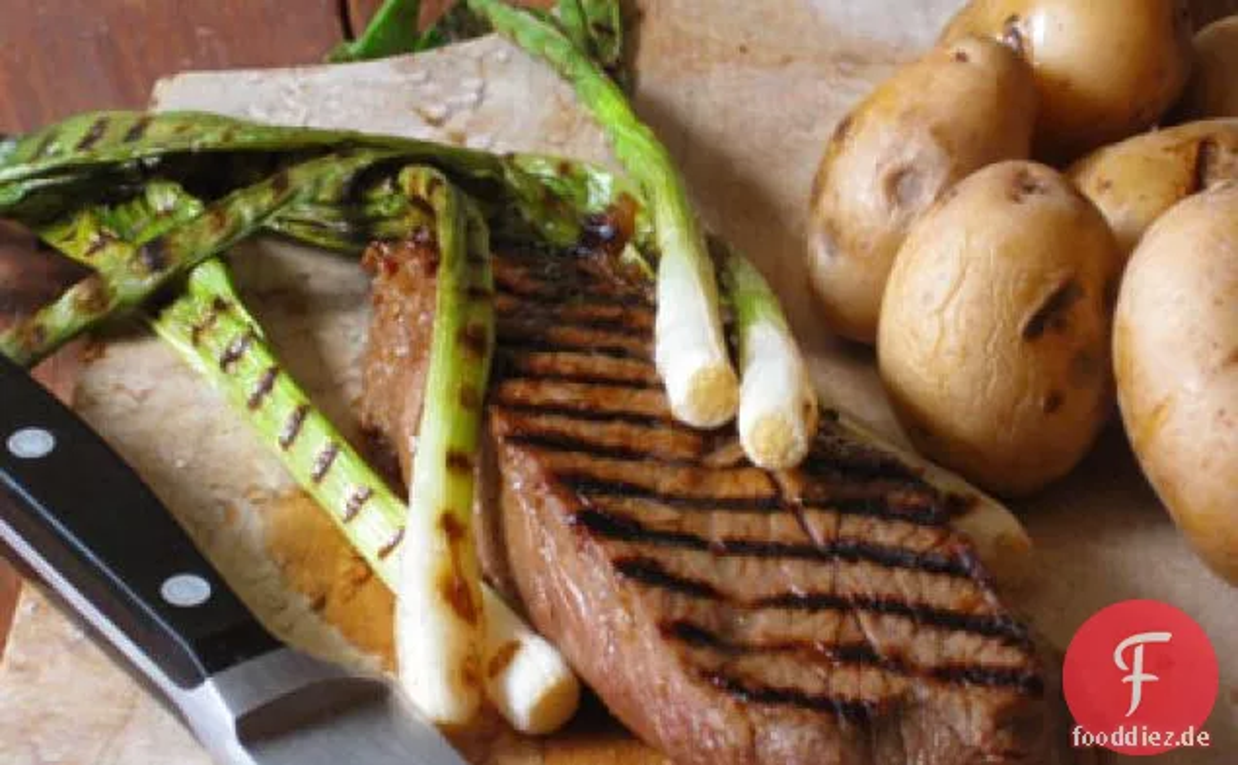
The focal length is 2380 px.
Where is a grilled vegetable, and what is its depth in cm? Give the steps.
Pixel: (314, 440)
Edge pixels: (104, 207), (563, 721)
Span in the image = √((563 − 104)² + (721 − 207)²) = 689 px
Physical span ≈ 13.7 cm
Depth = focal length × physical span / span in the image = 2380 × 13.7 / 689 = 47.3 cm
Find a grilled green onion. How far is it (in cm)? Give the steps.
Pixel: (446, 468)
Edge pixels: (438, 721), (458, 191)
Span in the image = √((458 − 438)² + (721 − 191)²) = 530 px
Physical span ≈ 9.7 cm
Depth = focal length × physical span / span in the image = 2380 × 9.7 / 530 = 43.6 cm
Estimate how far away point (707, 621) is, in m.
0.408
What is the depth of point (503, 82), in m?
0.597
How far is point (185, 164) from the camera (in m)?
0.536
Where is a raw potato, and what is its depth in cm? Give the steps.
Pixel: (1003, 329)
Edge pixels: (991, 489), (1015, 162)
Span in the image = √((1015 − 991)² + (489 − 162)²) = 328 px
Physical span ≈ 6.2 cm
Depth = focal length × physical span / span in the image = 2380 × 6.2 / 328 = 45.0 cm
